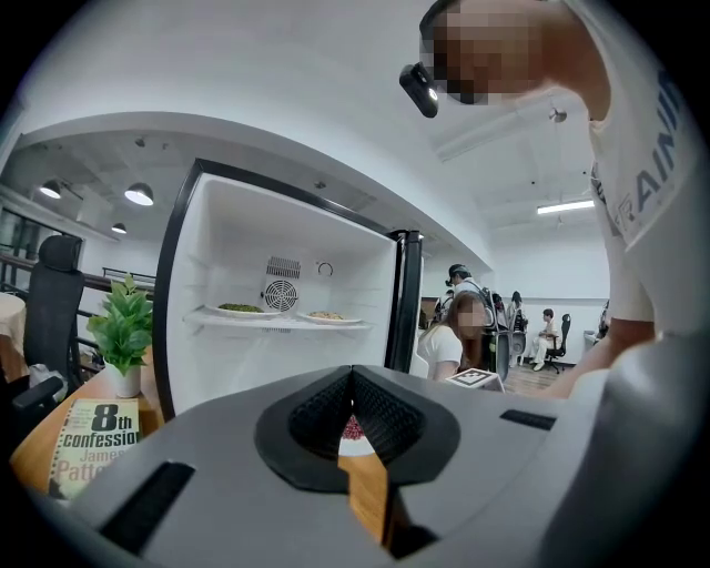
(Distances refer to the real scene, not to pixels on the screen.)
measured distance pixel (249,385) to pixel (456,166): 338 cm.
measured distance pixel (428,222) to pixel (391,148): 101 cm.
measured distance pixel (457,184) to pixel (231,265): 336 cm.
